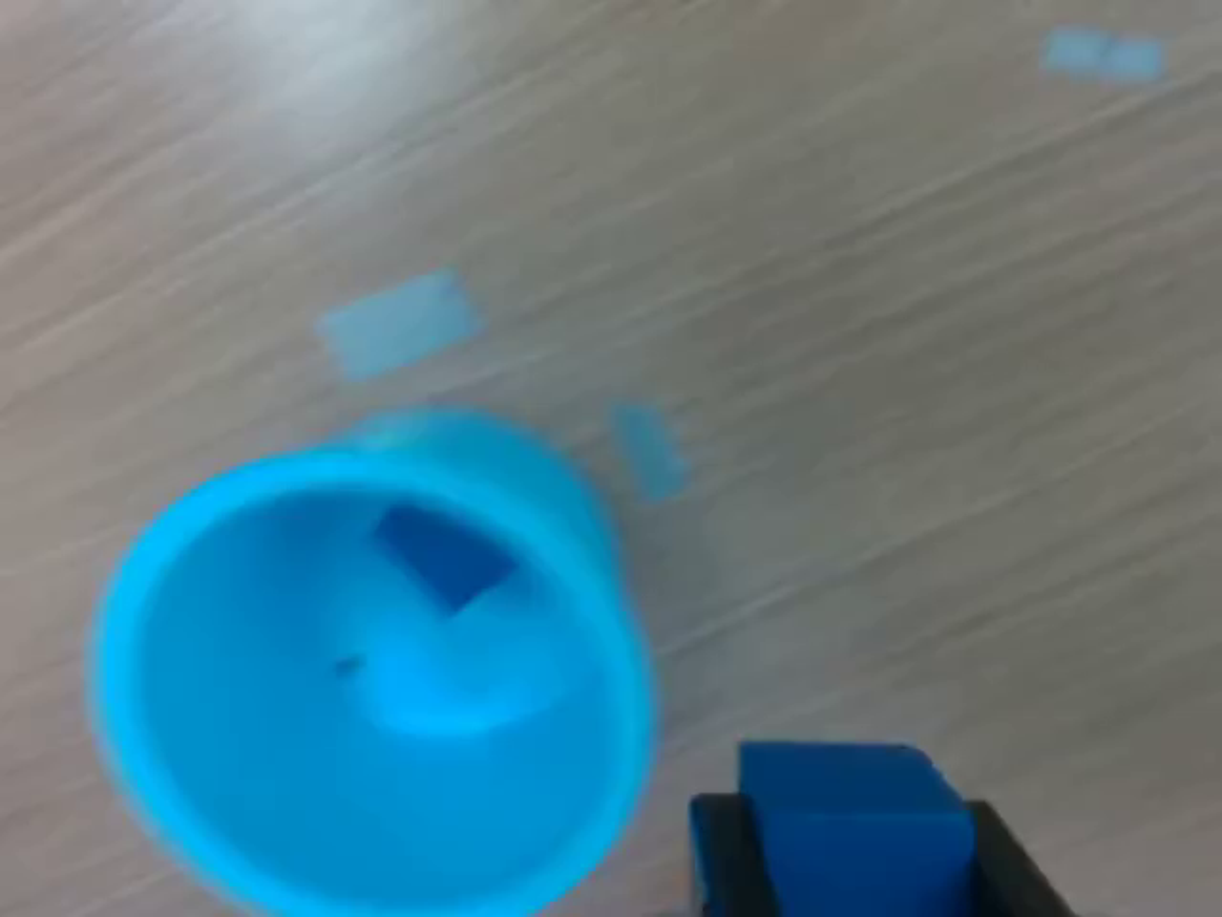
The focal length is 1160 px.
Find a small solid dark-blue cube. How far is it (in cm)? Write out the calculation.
Location: (844, 820)
Opposite edges: (758, 830), (970, 830)
Span in the image = 970 - 758 = 212 px
True span ≈ 2.5 cm
Distance from the camera = focal length · true span / span in the image = 1160 · 2.5 / 212 = 13.7 cm
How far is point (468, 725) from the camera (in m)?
0.284
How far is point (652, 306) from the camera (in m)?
0.259
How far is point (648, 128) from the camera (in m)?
0.248
